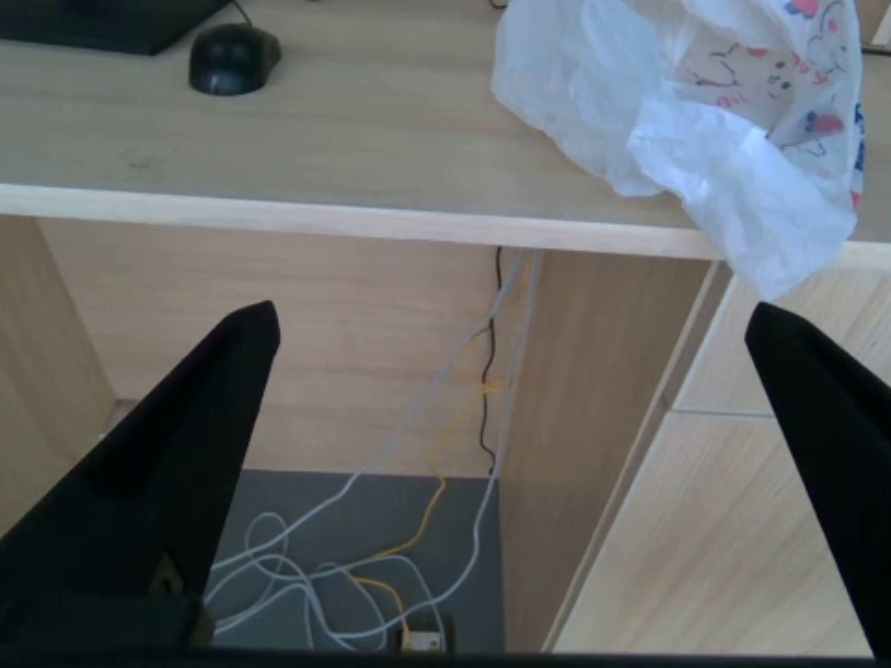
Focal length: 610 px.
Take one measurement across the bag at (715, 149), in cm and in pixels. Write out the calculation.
Actual size ≈ 18.3 cm
Endpoints: (561, 149), (862, 149)
Size in the image = 862 - 561 = 301 px
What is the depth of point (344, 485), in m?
1.22
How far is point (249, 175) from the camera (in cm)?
32.9
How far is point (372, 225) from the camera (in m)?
0.31
